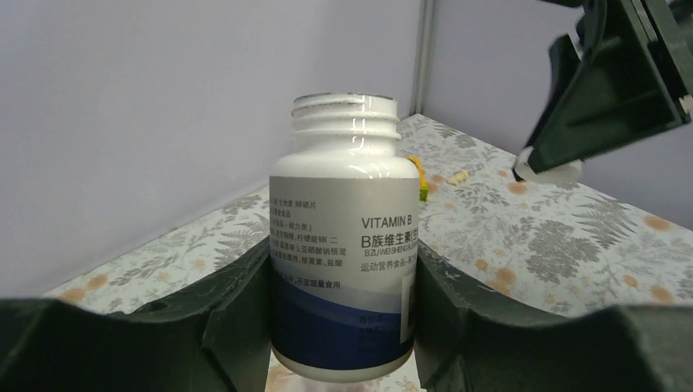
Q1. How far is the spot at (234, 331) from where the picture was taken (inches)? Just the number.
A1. 3.3

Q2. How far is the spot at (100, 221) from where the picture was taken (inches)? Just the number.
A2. 22.4

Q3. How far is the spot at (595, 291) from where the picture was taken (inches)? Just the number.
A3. 20.6

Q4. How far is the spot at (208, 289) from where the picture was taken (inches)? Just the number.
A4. 3.4

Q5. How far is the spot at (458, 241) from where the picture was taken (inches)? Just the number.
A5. 24.0

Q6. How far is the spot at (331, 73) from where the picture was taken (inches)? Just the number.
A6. 29.5

